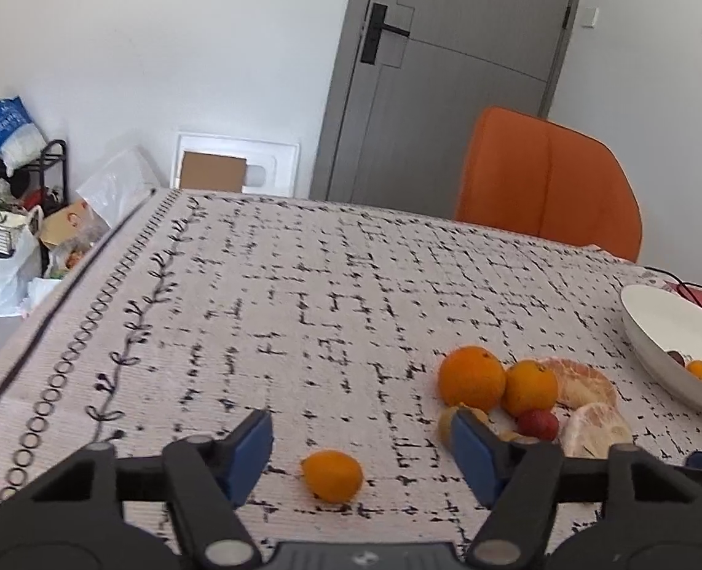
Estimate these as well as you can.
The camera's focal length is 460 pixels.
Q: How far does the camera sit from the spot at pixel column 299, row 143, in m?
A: 1.673 m.
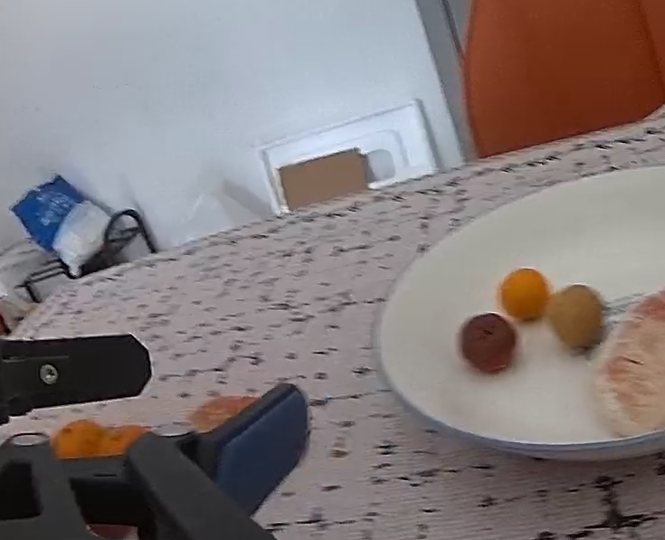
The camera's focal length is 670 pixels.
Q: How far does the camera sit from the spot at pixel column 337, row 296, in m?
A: 0.421 m.
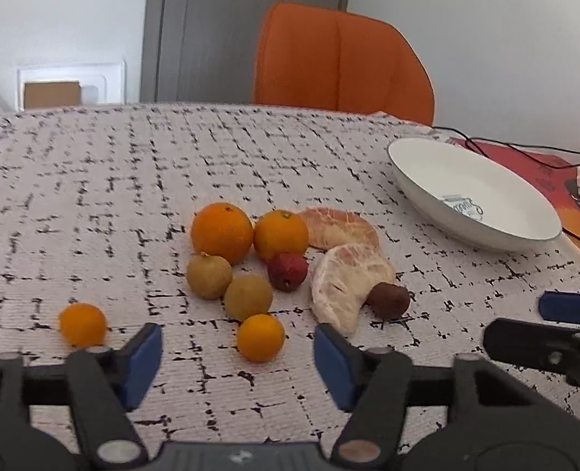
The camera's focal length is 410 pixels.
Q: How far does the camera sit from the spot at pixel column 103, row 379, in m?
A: 0.078 m.
